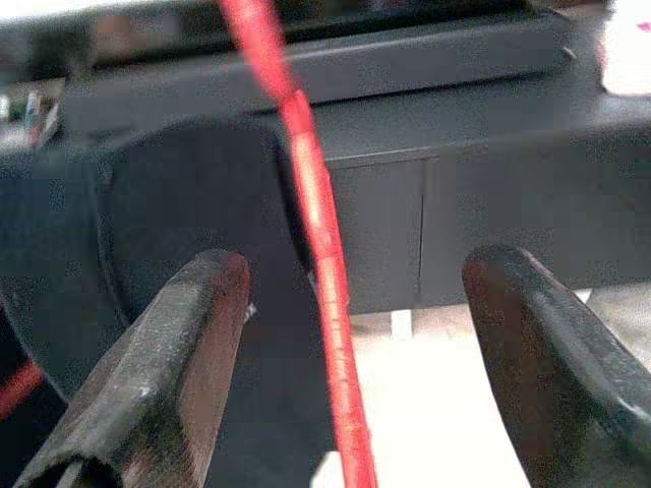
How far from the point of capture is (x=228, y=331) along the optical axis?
0.079m

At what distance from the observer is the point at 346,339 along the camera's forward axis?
0.359 feet

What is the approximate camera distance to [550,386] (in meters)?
0.065

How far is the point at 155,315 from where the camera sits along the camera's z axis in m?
0.068

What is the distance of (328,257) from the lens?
0.126 meters

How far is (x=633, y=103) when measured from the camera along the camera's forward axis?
573 millimetres

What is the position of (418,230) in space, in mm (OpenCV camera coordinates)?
(131, -19, 621)

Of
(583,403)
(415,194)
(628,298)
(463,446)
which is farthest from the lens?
(628,298)

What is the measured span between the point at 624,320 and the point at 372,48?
2.674 ft

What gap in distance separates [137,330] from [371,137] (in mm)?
538

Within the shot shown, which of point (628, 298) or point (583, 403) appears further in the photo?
point (628, 298)

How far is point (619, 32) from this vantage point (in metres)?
0.563

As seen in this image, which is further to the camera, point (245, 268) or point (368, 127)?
point (368, 127)

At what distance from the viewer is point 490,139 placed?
543 mm

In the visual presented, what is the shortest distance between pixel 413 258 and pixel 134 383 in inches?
24.64

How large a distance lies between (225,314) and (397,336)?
88.5cm

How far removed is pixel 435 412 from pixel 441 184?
500 mm

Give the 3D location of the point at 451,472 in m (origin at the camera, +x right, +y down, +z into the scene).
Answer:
(0.218, 0.418, 0.750)

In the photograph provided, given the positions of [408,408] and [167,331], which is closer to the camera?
[167,331]

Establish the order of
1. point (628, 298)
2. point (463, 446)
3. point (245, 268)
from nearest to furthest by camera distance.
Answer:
point (245, 268) < point (463, 446) < point (628, 298)

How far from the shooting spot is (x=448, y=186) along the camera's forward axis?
0.571m

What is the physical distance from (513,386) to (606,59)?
2.190 ft

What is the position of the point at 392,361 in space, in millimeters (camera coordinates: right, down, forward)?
(137, 266, 927)
